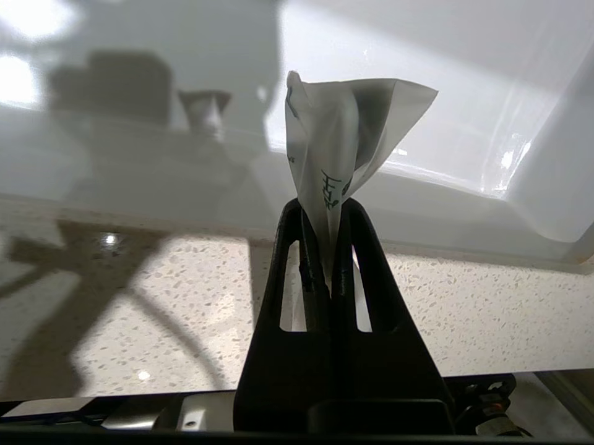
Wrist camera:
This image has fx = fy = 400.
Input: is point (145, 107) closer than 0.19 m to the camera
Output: No.
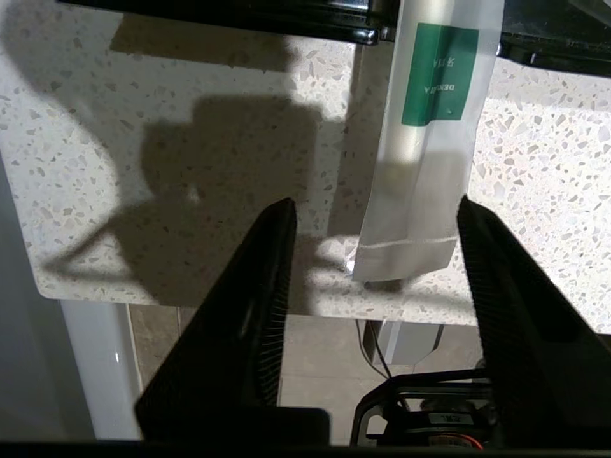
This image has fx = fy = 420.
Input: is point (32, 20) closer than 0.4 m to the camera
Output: Yes.
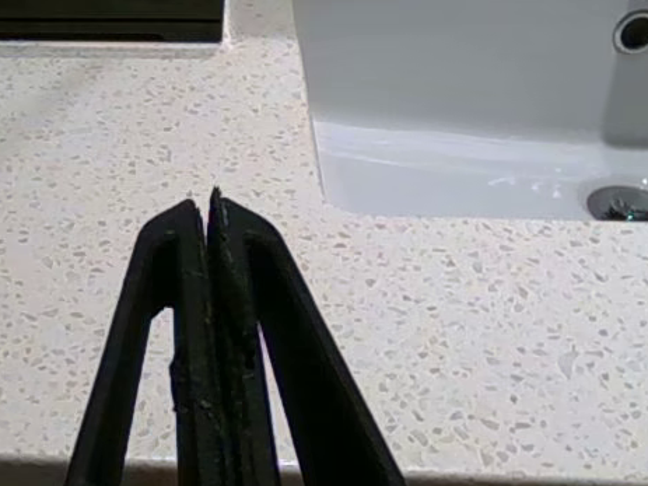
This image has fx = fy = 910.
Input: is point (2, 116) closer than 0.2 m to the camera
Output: No.
